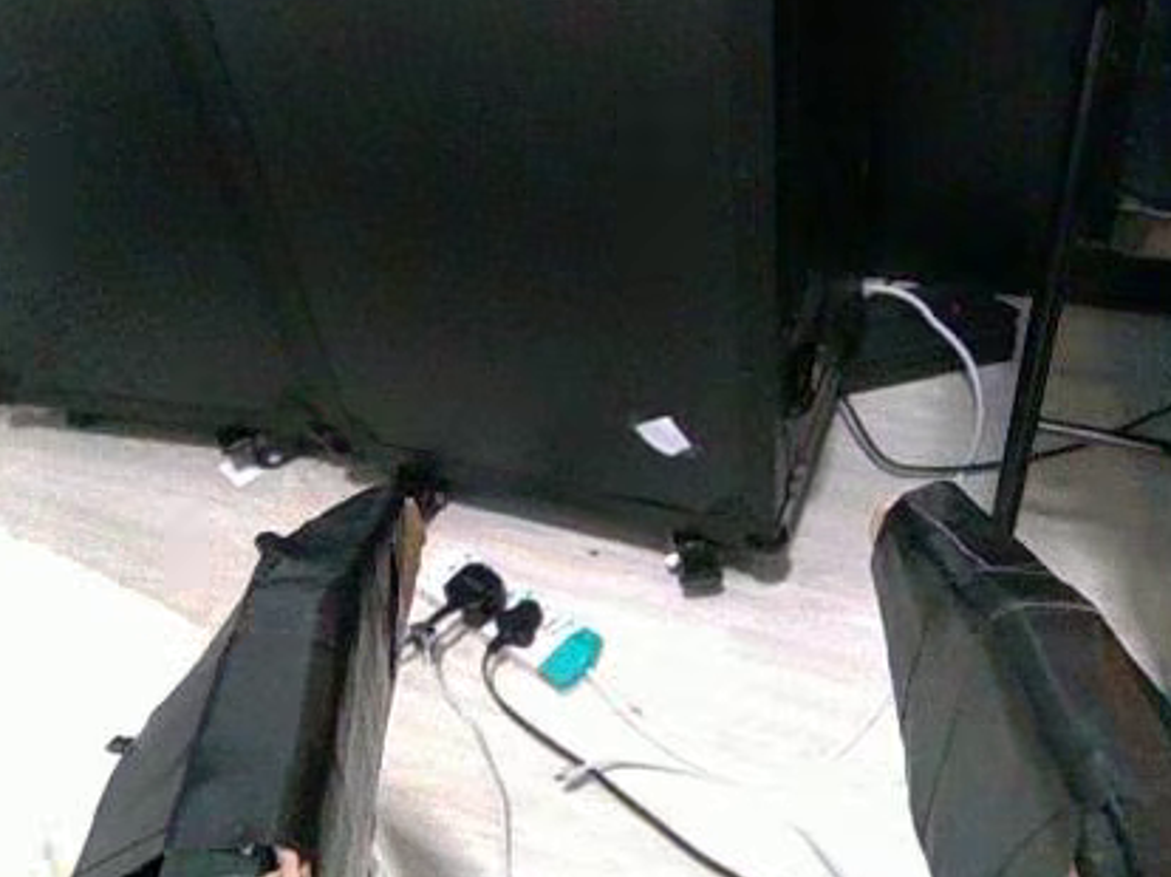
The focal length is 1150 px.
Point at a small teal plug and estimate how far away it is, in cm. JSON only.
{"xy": [567, 652], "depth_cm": 93.8}
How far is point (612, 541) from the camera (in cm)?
103.8
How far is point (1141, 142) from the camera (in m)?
0.755
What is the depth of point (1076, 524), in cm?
98.7
